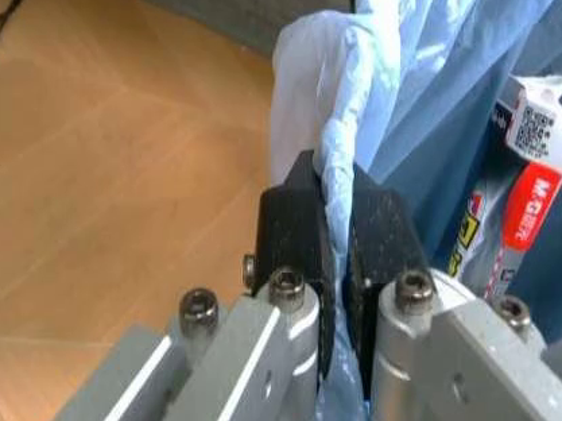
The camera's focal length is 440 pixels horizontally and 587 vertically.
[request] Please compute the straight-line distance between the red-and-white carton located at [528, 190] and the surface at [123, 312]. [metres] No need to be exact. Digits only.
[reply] 0.68
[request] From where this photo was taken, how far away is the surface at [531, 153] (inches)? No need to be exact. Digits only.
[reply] 7
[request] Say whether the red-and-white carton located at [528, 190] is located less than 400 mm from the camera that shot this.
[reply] Yep.
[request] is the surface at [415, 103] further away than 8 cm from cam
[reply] Yep.
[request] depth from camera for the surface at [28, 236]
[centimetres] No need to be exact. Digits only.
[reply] 71
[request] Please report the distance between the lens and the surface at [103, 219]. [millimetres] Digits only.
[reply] 779
